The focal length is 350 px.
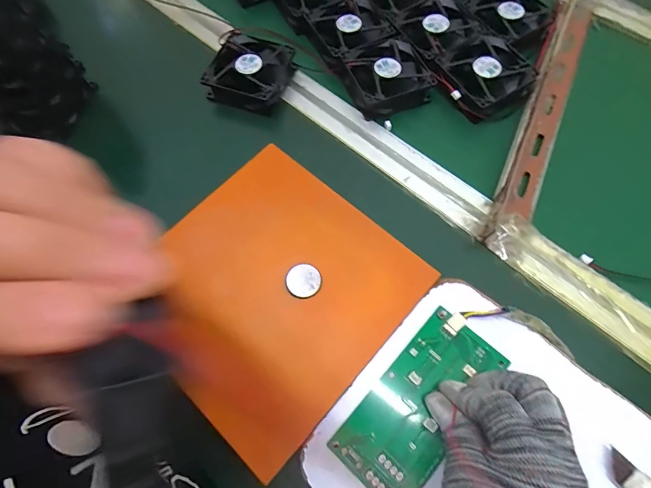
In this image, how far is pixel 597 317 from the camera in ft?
0.967

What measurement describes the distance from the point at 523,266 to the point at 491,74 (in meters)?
0.205

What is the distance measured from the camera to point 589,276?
1.012 feet

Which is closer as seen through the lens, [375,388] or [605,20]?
[375,388]

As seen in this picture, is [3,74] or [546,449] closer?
[546,449]

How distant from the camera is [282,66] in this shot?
0.389 metres

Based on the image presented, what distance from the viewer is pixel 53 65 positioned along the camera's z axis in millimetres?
365

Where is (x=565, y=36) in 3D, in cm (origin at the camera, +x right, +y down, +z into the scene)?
(27.8, -24.1, 41.0)

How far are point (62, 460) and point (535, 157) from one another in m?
0.433

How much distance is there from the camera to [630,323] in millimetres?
291

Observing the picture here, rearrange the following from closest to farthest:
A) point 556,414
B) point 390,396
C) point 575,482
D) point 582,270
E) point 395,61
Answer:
point 575,482
point 556,414
point 390,396
point 582,270
point 395,61

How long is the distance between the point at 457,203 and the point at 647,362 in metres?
0.195

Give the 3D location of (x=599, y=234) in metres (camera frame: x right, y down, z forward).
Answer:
(0.361, -0.012, 0.466)

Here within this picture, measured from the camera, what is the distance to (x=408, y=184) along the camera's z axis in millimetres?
351

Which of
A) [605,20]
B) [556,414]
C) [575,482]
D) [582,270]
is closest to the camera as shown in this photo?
[575,482]

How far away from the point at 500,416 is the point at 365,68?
355 mm

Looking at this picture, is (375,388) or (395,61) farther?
(395,61)

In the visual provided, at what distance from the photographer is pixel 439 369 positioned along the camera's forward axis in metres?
0.267

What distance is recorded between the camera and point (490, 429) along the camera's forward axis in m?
0.203

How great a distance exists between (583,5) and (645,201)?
252 mm

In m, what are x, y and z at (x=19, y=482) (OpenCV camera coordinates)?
(-0.142, 0.111, 0.165)

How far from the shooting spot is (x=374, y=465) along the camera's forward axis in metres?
0.246

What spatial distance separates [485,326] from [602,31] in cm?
39.9
